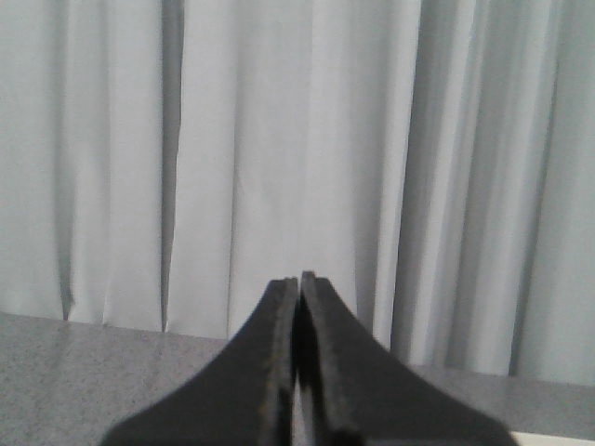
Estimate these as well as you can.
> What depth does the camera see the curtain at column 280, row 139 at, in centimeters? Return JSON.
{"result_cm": 65.5}
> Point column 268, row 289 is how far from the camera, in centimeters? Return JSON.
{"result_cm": 11.6}
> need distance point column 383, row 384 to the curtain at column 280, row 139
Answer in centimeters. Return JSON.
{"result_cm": 59.9}
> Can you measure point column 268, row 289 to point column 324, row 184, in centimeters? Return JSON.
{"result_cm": 52.2}
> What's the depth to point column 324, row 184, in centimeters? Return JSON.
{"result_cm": 63.4}
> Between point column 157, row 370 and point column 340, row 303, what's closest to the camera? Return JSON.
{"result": "point column 340, row 303"}
